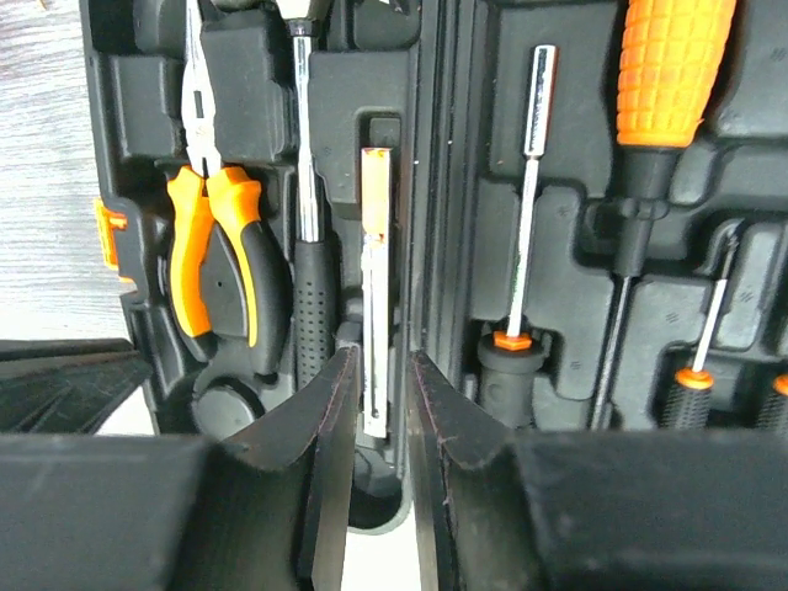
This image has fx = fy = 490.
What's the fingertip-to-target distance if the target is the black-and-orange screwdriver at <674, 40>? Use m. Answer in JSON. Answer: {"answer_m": 0.124}
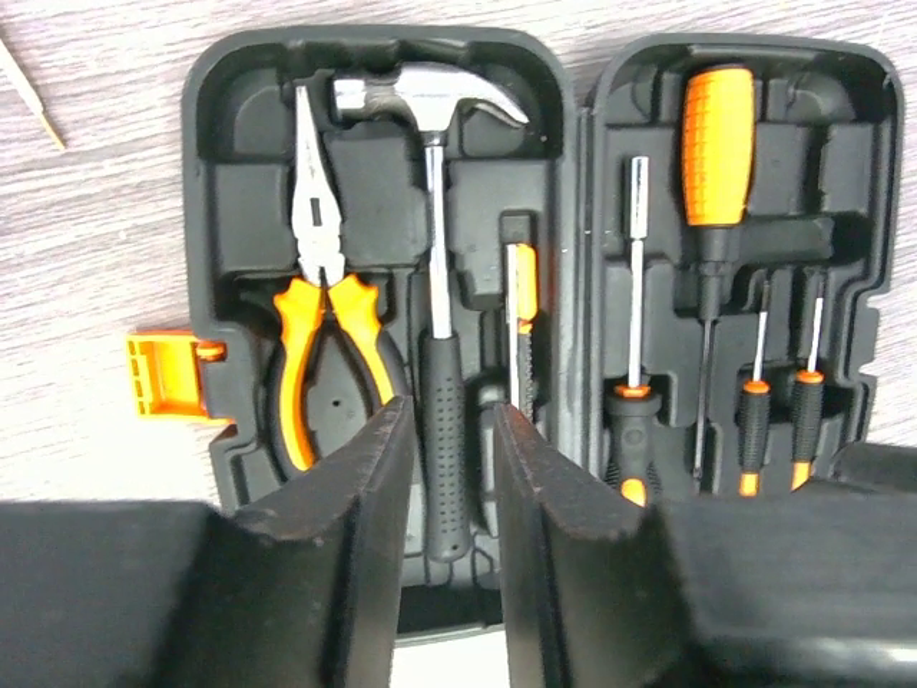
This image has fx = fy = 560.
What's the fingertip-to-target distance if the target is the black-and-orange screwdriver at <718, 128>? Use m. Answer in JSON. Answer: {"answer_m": 0.171}
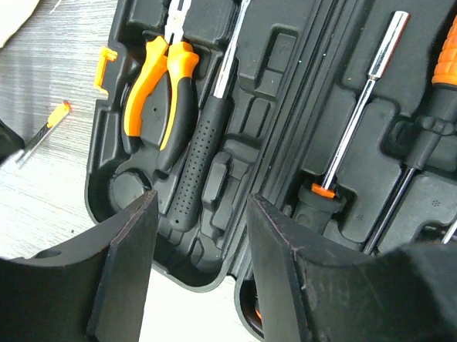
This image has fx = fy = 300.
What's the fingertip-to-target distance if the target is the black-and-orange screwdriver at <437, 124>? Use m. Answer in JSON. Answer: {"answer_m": 0.120}
